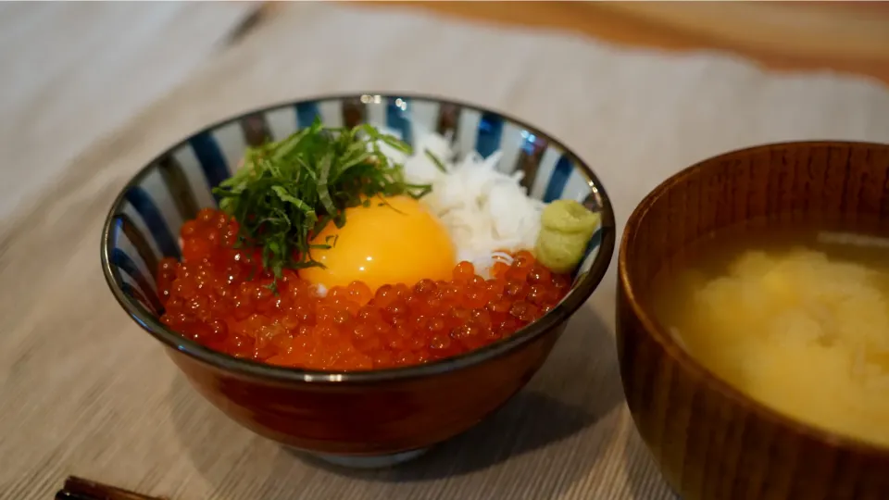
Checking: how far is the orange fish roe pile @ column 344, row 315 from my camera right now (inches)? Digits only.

10.3

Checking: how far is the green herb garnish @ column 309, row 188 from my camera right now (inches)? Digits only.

11.5

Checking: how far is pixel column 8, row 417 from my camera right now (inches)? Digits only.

11.1

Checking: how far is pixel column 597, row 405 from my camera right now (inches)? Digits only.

11.2

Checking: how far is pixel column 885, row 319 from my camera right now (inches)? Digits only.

9.6

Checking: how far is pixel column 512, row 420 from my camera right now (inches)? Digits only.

11.1

